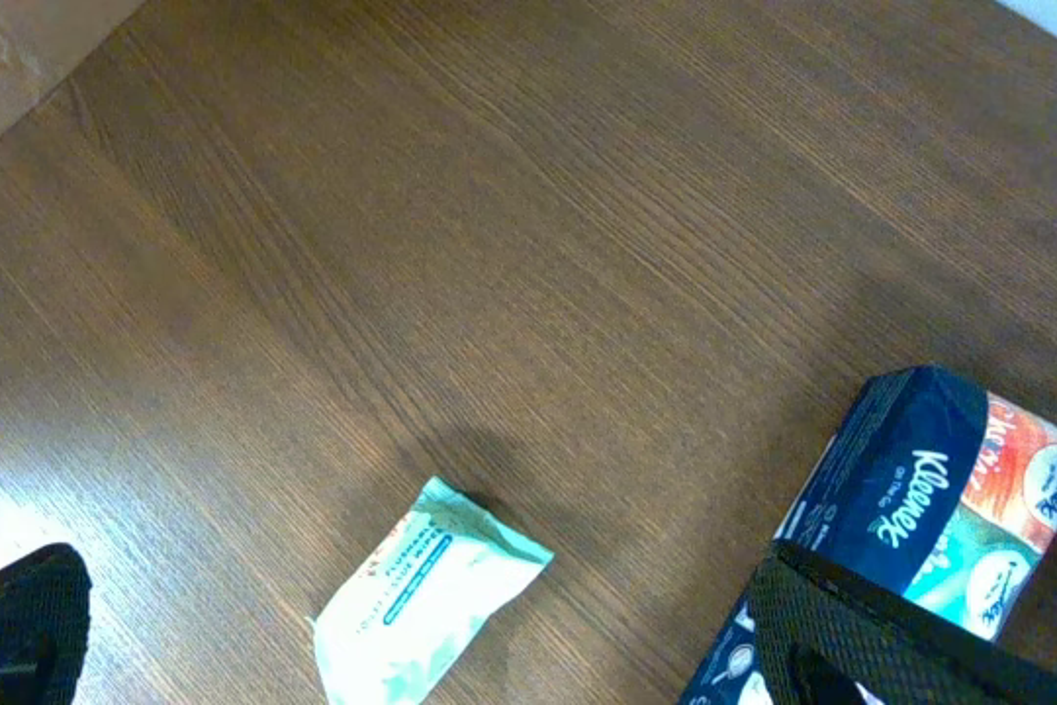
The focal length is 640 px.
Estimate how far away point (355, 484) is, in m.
0.347
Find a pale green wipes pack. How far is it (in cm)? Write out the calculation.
Position in the image: (453, 564)
Endpoints: (365, 564), (464, 646)
Apparent size = √((464 - 365)² + (646 - 564)²) = 129 px
Actual size ≈ 6.1 cm
Depth = focal length · actual size / apparent size = 640 · 6.1 / 129 = 30.3 cm
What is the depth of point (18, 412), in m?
0.380
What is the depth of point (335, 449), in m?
0.353
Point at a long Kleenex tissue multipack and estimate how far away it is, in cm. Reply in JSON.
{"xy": [932, 506], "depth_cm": 25.8}
